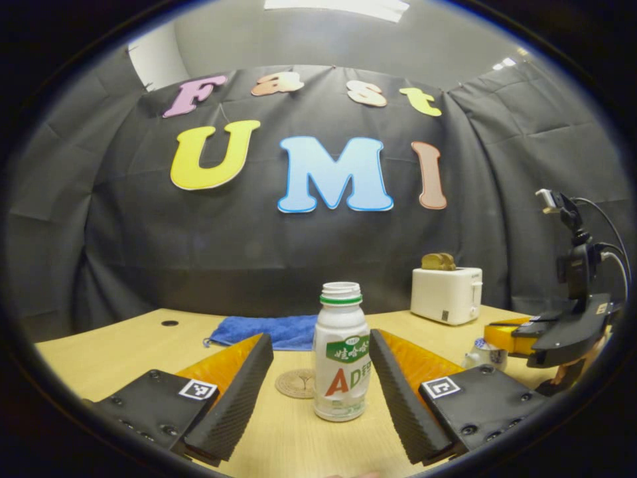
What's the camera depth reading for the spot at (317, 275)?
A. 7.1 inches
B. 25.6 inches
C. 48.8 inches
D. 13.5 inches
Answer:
B
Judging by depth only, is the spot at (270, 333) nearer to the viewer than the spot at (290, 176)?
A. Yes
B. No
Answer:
A
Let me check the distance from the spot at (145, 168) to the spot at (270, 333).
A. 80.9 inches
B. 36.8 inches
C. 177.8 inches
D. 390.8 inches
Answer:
B
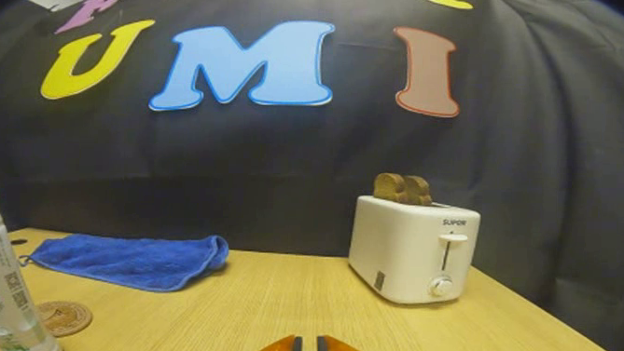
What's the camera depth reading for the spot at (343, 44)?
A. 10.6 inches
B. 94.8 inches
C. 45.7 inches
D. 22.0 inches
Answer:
D
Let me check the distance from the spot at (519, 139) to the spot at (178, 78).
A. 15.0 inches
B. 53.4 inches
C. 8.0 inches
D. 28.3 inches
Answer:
D
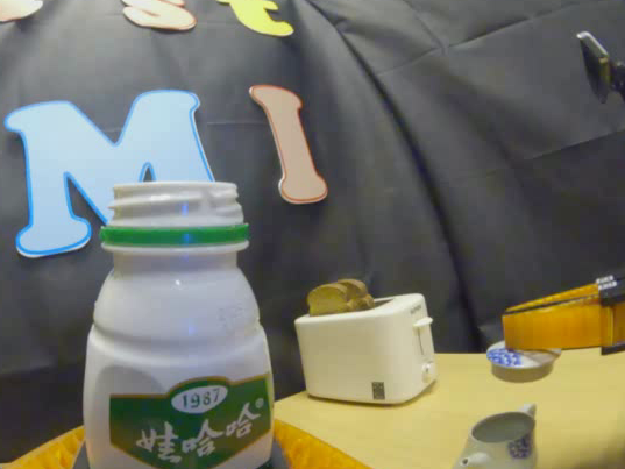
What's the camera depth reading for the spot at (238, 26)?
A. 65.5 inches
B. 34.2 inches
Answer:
B
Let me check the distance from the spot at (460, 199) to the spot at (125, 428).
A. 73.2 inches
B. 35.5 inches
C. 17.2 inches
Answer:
B
